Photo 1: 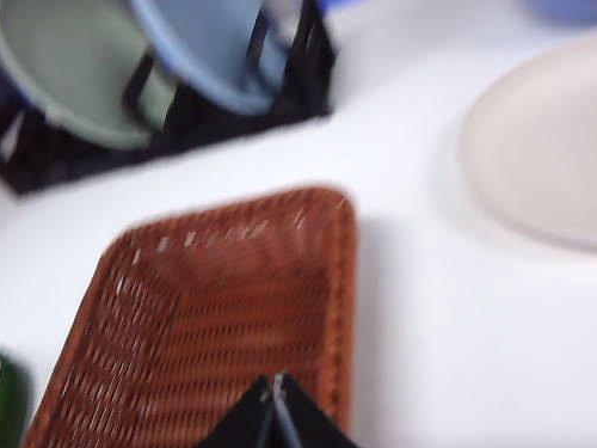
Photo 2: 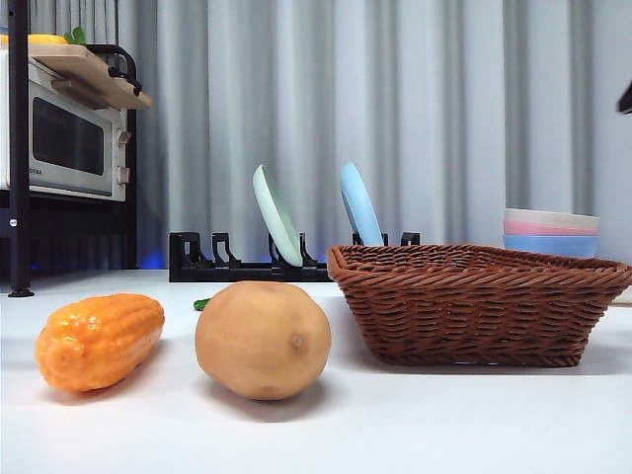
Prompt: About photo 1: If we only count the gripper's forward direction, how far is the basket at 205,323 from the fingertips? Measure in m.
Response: approximately 0.236m

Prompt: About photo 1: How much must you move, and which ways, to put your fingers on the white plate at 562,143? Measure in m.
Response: 0.198m to the right; 0.028m up; 0.265m forward

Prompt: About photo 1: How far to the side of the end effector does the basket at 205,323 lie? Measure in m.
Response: 0.049m to the left

